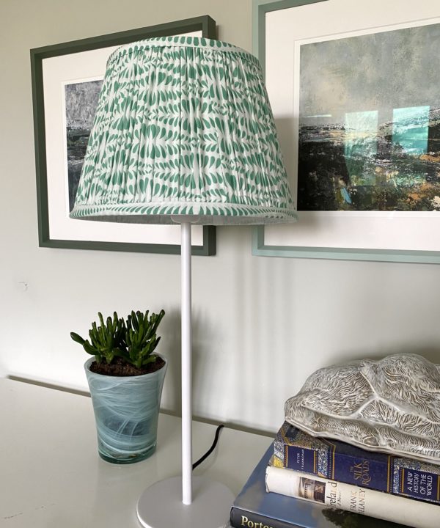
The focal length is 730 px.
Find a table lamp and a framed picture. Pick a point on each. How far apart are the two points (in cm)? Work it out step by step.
Table lamp: pixel (184, 179), depth ~ 68.6 cm
Framed picture: pixel (70, 139), depth ~ 111.3 cm
Gap across the image ~ 22.4 cm
Depth gap = 111.3 - 68.6 = 42.7 cm
Total distance = sqrt(gap across the image**2 + depth gap**2) = sqrt(22.4**2 + 42.7**2) = 48.2 cm
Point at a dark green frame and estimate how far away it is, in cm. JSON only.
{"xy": [42, 143], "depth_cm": 113.8}
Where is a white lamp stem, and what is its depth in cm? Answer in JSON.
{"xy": [187, 369], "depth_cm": 81.1}
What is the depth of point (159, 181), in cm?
68.7
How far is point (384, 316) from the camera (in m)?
0.943
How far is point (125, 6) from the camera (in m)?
1.062
